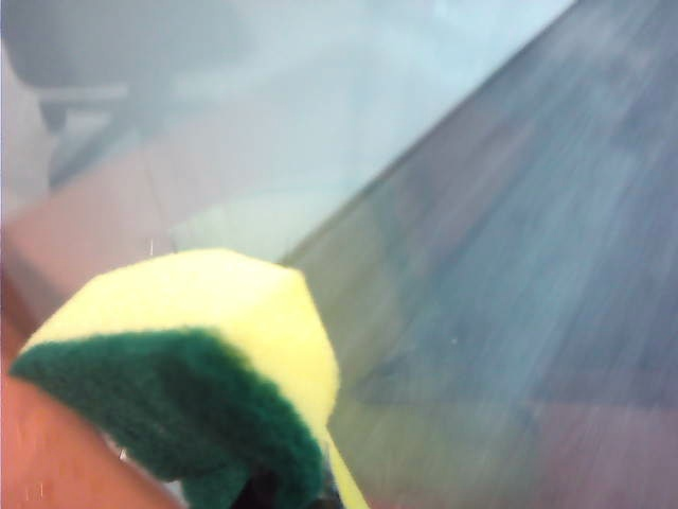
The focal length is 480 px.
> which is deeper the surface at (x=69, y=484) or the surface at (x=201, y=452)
The surface at (x=69, y=484)
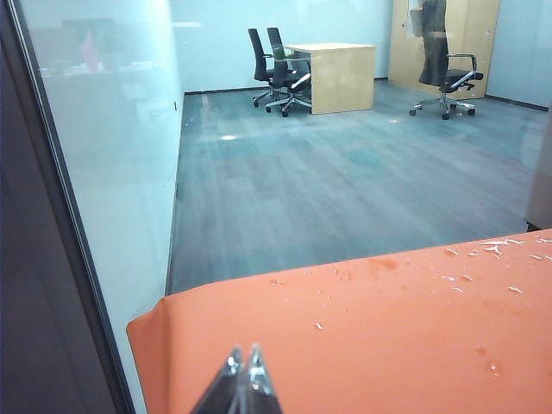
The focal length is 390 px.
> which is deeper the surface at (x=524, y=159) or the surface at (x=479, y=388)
The surface at (x=524, y=159)
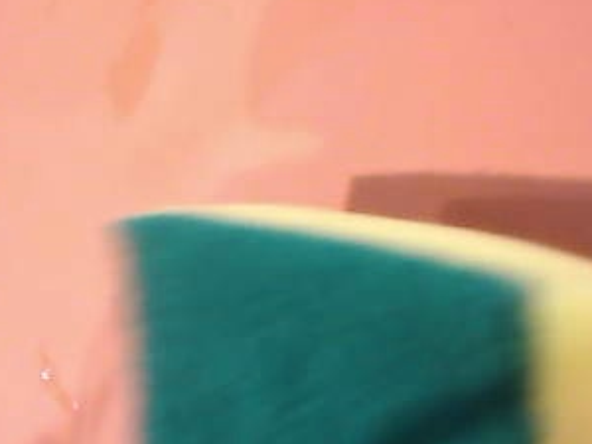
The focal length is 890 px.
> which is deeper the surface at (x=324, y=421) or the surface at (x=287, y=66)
The surface at (x=287, y=66)
